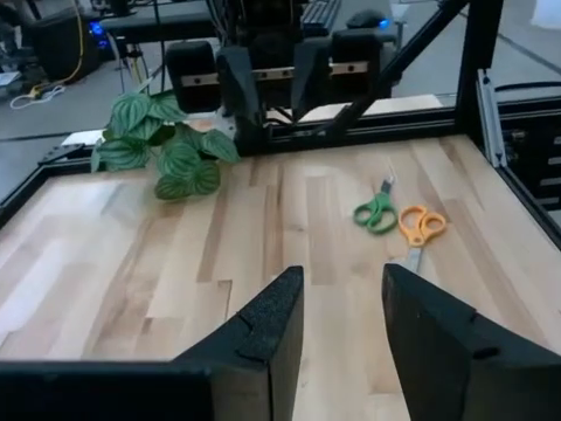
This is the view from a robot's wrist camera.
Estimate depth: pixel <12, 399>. Approximately 3.8 centimetres.
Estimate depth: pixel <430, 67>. Approximately 291.7 centimetres.
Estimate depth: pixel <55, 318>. Approximately 42.2 centimetres.
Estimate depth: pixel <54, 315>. Approximately 42.5 centimetres.
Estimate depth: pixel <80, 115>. Approximately 363.2 centimetres.
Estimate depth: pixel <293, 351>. Approximately 8.4 centimetres.
